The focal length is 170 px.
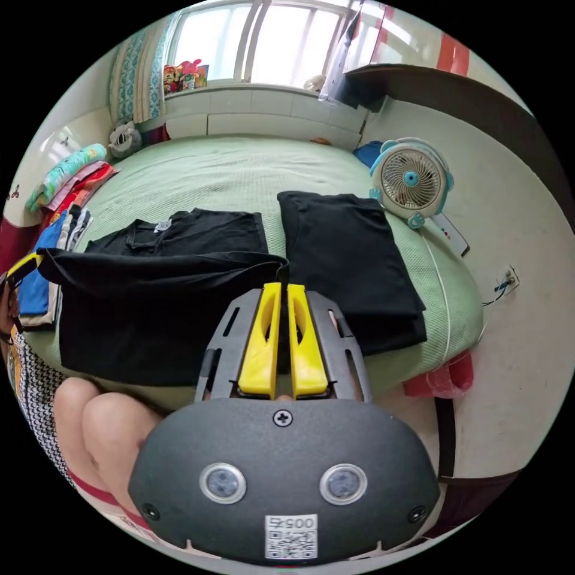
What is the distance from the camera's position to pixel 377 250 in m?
0.289

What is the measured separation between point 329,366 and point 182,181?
2.100ft

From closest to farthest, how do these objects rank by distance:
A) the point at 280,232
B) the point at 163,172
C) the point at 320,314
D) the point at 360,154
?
the point at 320,314
the point at 280,232
the point at 163,172
the point at 360,154

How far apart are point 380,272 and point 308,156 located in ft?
2.641

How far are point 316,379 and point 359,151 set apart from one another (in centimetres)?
145.3

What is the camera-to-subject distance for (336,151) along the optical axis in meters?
0.913

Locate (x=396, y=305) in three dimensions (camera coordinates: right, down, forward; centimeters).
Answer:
(16.3, 2.2, 22.5)

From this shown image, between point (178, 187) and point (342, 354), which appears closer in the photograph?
point (342, 354)

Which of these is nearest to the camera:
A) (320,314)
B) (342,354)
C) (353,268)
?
(342,354)

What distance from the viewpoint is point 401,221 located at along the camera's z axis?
0.465 m

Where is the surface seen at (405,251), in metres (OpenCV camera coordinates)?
(0.311, -0.106, 0.379)

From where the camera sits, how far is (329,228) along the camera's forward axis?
0.278 metres

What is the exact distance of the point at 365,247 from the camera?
0.927 ft

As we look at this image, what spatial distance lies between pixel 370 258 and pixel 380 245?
5.6 centimetres

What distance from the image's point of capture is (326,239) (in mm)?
264

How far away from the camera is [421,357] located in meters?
0.263

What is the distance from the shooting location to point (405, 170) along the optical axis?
0.376 metres

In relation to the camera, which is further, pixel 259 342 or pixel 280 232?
pixel 280 232

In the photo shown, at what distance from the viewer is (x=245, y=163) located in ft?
1.808

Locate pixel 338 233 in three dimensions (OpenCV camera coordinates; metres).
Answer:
(0.085, -0.101, 0.278)

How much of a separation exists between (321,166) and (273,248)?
601 millimetres

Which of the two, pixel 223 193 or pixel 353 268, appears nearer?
pixel 353 268

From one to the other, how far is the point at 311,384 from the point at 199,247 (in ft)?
1.025
